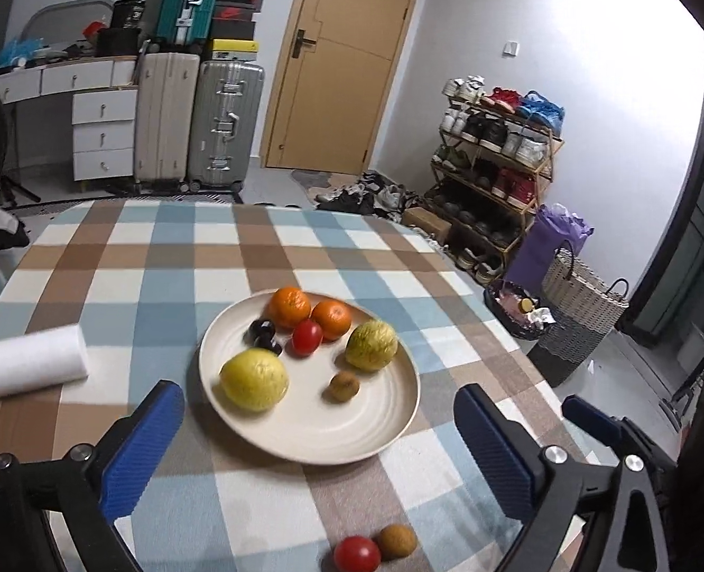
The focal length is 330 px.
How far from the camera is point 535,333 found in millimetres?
953

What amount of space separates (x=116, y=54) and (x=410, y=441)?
6.967ft

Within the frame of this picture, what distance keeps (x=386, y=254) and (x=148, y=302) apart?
0.429 meters

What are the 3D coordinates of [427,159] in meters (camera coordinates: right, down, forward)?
(0.621, -1.004, 2.416)

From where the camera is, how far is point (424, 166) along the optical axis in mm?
2458

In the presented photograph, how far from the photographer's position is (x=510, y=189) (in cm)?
160.8

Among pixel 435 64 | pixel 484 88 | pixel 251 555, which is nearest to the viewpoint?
pixel 251 555

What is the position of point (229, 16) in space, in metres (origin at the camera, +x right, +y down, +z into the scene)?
(-0.661, -1.595, 1.316)

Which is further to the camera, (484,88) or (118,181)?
(484,88)

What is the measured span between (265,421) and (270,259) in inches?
11.08

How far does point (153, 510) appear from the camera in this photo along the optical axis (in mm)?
167

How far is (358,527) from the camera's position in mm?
213

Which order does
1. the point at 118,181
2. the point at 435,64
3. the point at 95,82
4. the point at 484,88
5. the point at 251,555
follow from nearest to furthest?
the point at 251,555 → the point at 95,82 → the point at 118,181 → the point at 484,88 → the point at 435,64

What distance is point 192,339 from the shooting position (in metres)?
0.321

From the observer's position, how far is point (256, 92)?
1.588 m

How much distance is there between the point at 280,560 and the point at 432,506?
5.73 inches

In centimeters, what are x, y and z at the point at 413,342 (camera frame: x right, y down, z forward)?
(8.3, 7.5, 43.0)

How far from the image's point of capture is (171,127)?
4.877ft

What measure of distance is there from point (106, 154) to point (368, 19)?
7.277 feet

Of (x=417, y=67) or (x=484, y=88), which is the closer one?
(x=484, y=88)

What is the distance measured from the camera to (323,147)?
2.632 metres

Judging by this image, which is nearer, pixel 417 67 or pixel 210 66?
pixel 210 66

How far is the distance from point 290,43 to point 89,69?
4.915 ft
